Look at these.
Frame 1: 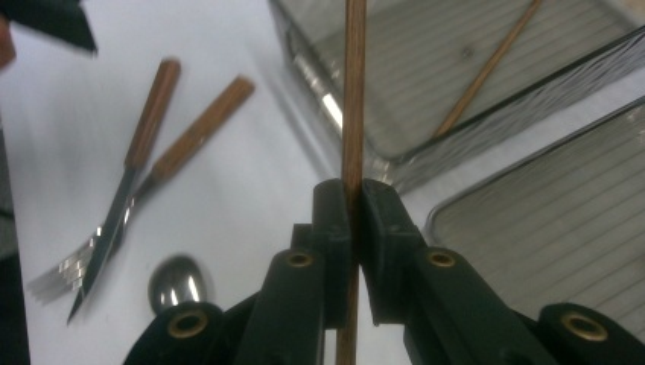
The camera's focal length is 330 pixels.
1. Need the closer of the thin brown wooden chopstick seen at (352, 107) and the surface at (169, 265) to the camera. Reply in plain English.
The thin brown wooden chopstick seen at (352, 107) is nearer.
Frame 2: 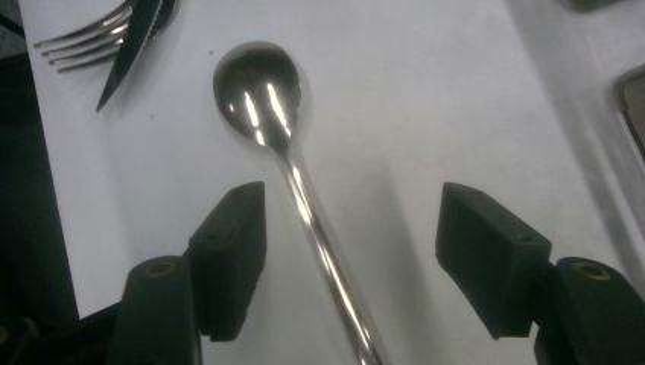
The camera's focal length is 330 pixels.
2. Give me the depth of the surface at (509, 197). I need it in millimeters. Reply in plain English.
Approximately 136 mm.
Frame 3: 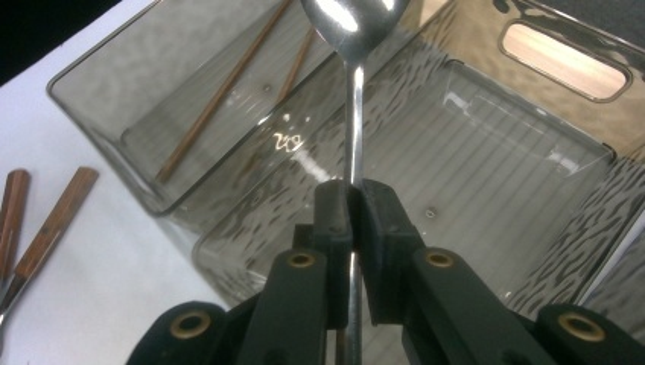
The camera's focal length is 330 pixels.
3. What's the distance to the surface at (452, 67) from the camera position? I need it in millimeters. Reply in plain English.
Around 290 mm.
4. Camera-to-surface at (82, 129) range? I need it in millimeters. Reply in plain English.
Roughly 220 mm.
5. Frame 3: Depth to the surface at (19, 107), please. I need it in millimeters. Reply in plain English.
Depth: 336 mm.
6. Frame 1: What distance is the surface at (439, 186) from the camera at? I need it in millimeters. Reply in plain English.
The surface at (439, 186) sits about 225 mm away.
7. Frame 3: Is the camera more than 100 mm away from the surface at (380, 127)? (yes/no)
Yes
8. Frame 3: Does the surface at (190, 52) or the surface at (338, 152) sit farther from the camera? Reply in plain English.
the surface at (190, 52)
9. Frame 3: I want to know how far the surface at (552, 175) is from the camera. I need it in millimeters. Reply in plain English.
245 mm or so.
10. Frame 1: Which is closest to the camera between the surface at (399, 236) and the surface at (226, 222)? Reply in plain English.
The surface at (399, 236) is nearer the lens.
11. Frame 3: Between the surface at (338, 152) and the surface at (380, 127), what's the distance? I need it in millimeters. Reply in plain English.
It comes to 43 mm.
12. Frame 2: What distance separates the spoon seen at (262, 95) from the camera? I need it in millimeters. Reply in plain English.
Depth: 143 mm.
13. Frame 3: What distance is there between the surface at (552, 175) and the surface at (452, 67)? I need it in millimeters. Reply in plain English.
Just about 121 mm.
